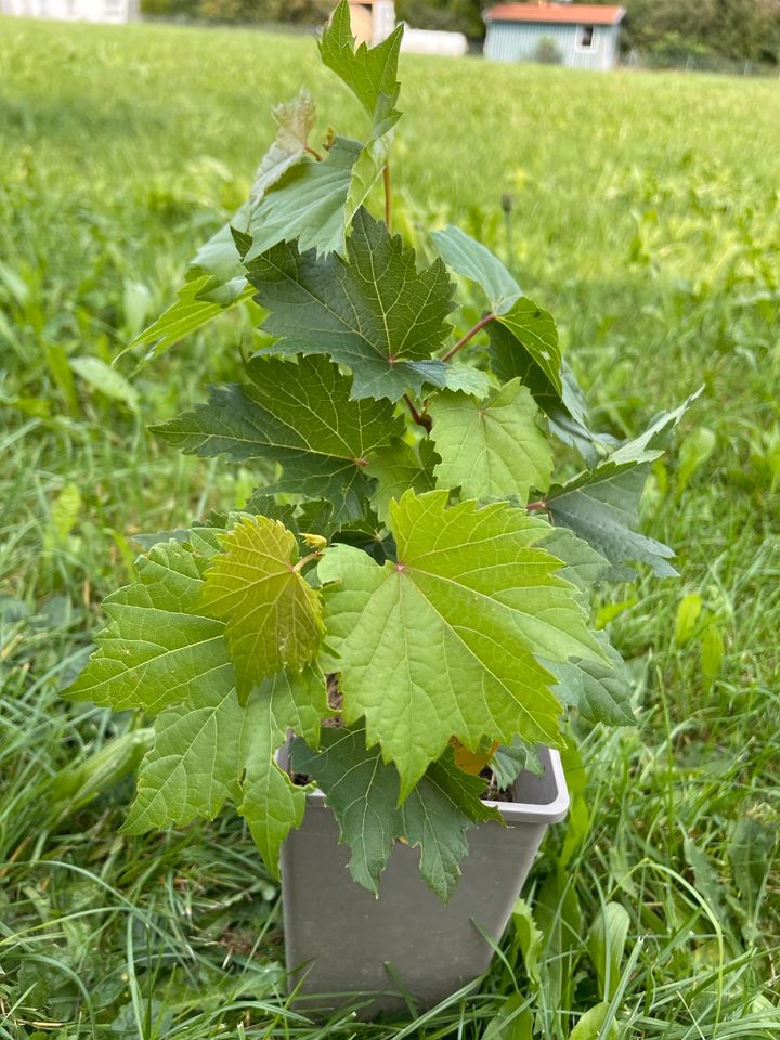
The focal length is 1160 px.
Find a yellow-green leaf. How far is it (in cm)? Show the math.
Location: (262, 601)
Edges: (247, 517), (273, 673)
Size in pixels = sqrt((273 - 247)**2 + (673 - 517)**2) = 158 px
True size ~ 5.5 cm
Distance from the camera = focal length * true size / size in pixels = 1160 * 5.5 / 158 = 40.4 cm
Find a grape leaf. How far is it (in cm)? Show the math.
Location: (198, 700)
Edges: (140, 560), (276, 869)
Size in pixels = sqrt((276 - 140)**2 + (869 - 560)**2) = 338 px
True size ~ 12.4 cm
Distance from the camera = focal length * true size / size in pixels = 1160 * 12.4 / 338 = 42.6 cm
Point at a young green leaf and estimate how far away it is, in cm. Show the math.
Location: (451, 632)
Edges: (401, 794), (505, 506)
Size in pixels = sqrt((505 - 401)**2 + (794 - 506)**2) = 306 px
True size ~ 10.8 cm
Distance from the camera = focal length * true size / size in pixels = 1160 * 10.8 / 306 = 40.9 cm
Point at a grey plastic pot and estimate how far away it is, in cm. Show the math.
Location: (405, 902)
Edges: (286, 957), (568, 807)
Size in pixels = sqrt((568 - 286)**2 + (957 - 807)**2) = 319 px
True size ~ 15.0 cm
Distance from the camera = focal length * true size / size in pixels = 1160 * 15.0 / 319 = 54.5 cm
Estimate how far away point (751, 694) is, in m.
0.729
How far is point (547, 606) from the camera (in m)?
0.402
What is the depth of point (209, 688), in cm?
43.0
